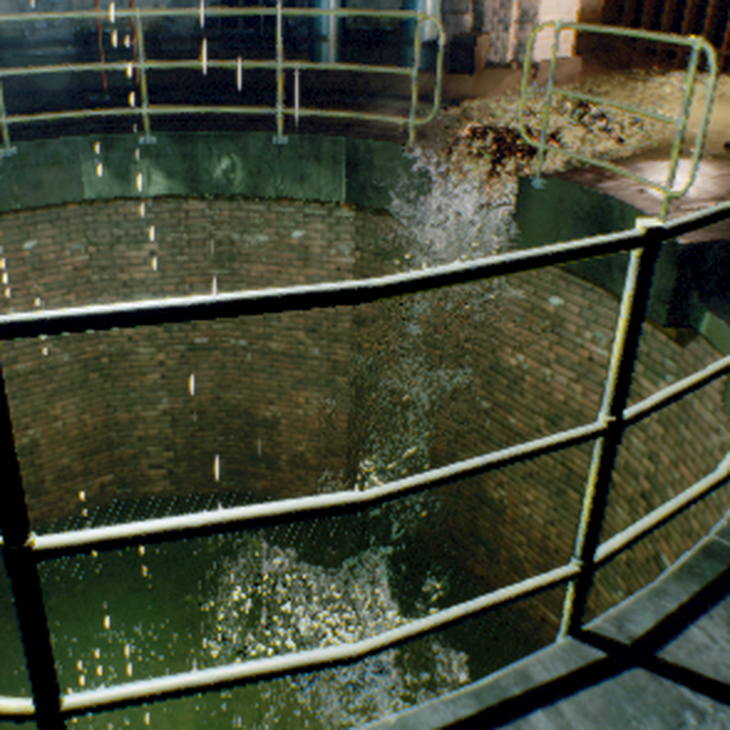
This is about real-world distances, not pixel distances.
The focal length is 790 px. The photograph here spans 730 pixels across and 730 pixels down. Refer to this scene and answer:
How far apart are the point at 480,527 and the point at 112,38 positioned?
8.11 meters

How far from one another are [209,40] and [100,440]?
5.79 meters

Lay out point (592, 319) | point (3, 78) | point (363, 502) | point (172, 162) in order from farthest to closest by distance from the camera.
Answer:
point (3, 78)
point (172, 162)
point (592, 319)
point (363, 502)

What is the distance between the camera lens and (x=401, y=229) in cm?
854

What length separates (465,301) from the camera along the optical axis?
8479mm

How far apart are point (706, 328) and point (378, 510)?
218 inches

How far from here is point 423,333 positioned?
8.93 m

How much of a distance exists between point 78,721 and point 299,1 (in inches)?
432

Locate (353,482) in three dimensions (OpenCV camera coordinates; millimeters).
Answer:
(-205, 1488, 10442)

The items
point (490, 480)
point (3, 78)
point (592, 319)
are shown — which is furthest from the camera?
point (3, 78)

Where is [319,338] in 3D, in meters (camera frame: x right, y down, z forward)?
(-0.60, -0.34, 9.58)

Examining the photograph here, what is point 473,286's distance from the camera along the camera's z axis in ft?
27.4

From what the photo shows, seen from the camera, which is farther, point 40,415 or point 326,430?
point 326,430

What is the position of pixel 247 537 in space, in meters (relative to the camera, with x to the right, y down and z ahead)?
(-1.72, 2.40, 11.28)

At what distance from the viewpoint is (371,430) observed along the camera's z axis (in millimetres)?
9919

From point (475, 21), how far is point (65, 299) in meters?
6.36

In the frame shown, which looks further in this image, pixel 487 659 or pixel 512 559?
pixel 487 659

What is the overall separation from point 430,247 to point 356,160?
120cm

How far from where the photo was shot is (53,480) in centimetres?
987

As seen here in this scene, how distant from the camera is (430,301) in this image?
28.6ft

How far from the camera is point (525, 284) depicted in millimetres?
7811

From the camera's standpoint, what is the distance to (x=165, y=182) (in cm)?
842

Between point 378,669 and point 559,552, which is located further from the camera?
point 378,669
